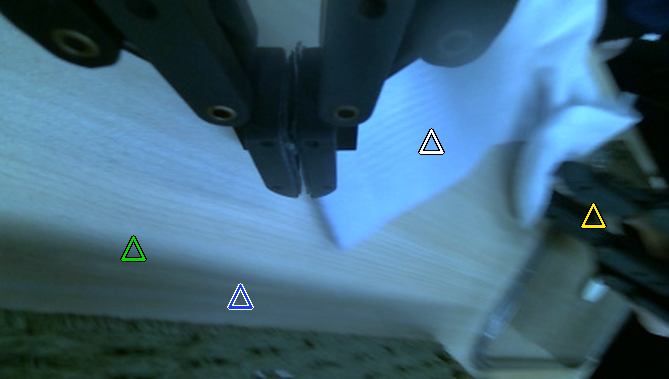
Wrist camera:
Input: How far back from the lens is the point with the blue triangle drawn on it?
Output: I'd estimate 13.5 centimeters.
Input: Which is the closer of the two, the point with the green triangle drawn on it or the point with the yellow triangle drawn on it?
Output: That's the point with the green triangle drawn on it.
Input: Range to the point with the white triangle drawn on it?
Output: Looks like 14.7 centimeters.
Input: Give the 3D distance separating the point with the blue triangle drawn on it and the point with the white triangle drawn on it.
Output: I get 10.1 centimeters.
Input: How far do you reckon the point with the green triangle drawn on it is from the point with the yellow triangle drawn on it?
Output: ~23.3 centimeters
